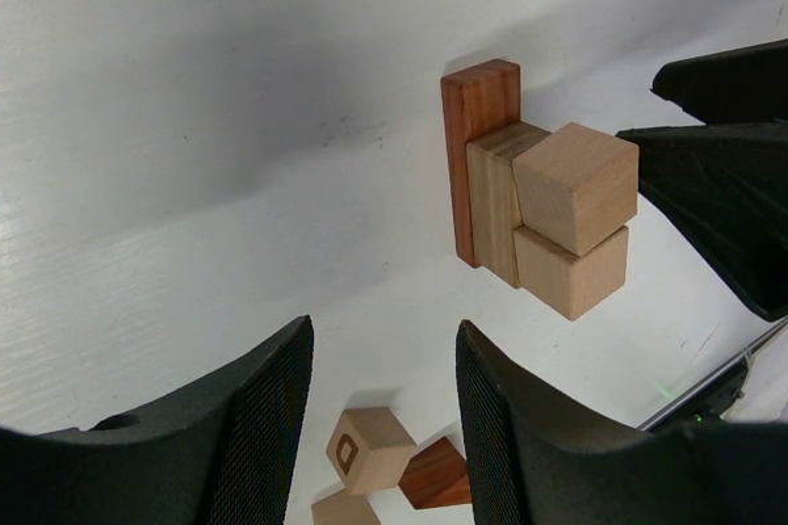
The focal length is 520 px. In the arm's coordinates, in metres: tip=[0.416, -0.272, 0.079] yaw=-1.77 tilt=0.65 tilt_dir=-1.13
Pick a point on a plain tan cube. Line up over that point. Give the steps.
Plain tan cube: pixel (579, 176)
Going straight down, the gripper lands at: (295, 235)
Offset right in the image: about 0.072 m
Offset up in the image: about 0.033 m
Image right, in the arm's axes = (cos(yaw), sin(yaw)) = (cos(-1.77), sin(-1.77)) = (-0.198, -0.980)
Image up, in the arm's axes = (-sin(yaw), cos(yaw)) = (0.980, -0.198)
Move = offset right * image right + offset up * image up = 0.072 * (-0.198, -0.980) + 0.033 * (0.980, -0.198) = (0.018, -0.077) m
Goal = tip + move = (0.416, -0.272) + (0.018, -0.077) = (0.434, -0.349) m
Length of the move = sqrt(0.018^2 + (-0.077)^2) = 0.079 m
Lined up to begin with (within 0.02 m)? 0.079 >= 0.02, so no
